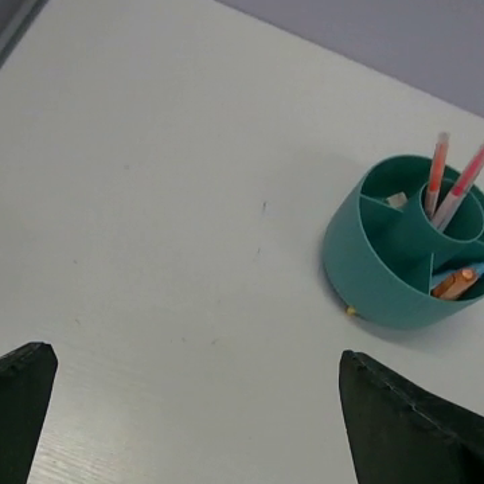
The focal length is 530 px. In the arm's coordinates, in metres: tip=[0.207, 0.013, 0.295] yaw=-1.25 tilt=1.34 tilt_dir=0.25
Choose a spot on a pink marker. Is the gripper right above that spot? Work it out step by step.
Pink marker: at (467, 179)
Spot straight below the gripper: (109, 478)
Error right in the picture ≈ 0.255 m
Error up in the picture ≈ 0.225 m
Picture right, in the arm's axes = (cos(yaw), sin(yaw)) = (cos(-1.25), sin(-1.25)) = (0.315, -0.949)
Picture up, in the arm's axes = (-sin(yaw), cos(yaw)) = (0.949, 0.315)
Move = error right × picture right + error up × picture up = 0.255 × (0.315, -0.949) + 0.225 × (0.949, 0.315) = (0.294, -0.171) m
New position = tip + move = (0.207, 0.013) + (0.294, -0.171) = (0.501, -0.158) m
Distance to move = √(0.294² + (-0.171)²) = 0.340 m
Lined up (within 0.02 m)? 0.340 ≥ 0.02, so no
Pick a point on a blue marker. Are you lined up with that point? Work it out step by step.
Blue marker: at (434, 281)
Spot straight below the gripper: (109, 478)
Error right in the picture ≈ 0.262 m
Error up in the picture ≈ 0.167 m
Picture right, in the arm's axes = (cos(yaw), sin(yaw)) = (cos(-1.25), sin(-1.25)) = (0.315, -0.949)
Picture up, in the arm's axes = (-sin(yaw), cos(yaw)) = (0.949, 0.315)
Move = error right × picture right + error up × picture up = 0.262 × (0.315, -0.949) + 0.167 × (0.949, 0.315) = (0.241, -0.196) m
New position = tip + move = (0.207, 0.013) + (0.241, -0.196) = (0.448, -0.183) m
Distance to move = √(0.241² + (-0.196)²) = 0.311 m
Lined up (within 0.02 m)? 0.311 ≥ 0.02, so no
